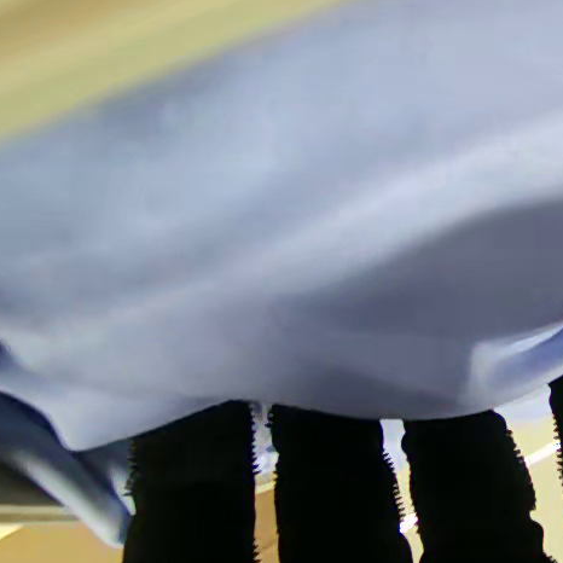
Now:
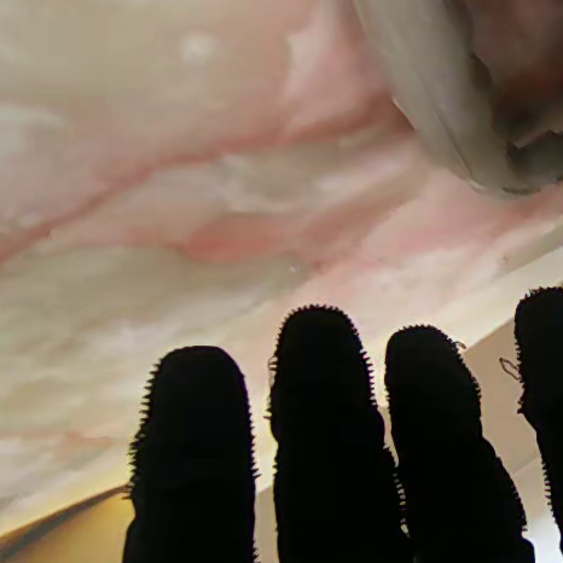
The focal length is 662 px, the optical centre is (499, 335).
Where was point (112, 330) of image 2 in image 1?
out of view
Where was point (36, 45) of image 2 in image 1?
out of view
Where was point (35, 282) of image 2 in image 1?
out of view
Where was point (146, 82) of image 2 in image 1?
out of view
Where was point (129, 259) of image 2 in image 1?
out of view
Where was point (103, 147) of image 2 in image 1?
out of view
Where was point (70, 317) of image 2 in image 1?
out of view
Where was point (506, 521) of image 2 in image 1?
on the gripper
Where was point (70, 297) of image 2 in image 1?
out of view
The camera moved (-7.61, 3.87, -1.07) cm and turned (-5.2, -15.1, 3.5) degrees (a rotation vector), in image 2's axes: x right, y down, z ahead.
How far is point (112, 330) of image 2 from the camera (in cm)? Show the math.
Match in image 1: out of view, so can't triangulate
Depth ≈ 20.7 cm
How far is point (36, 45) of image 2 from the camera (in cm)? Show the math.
Match in image 1: out of view, so can't triangulate
Depth ≈ 10.9 cm
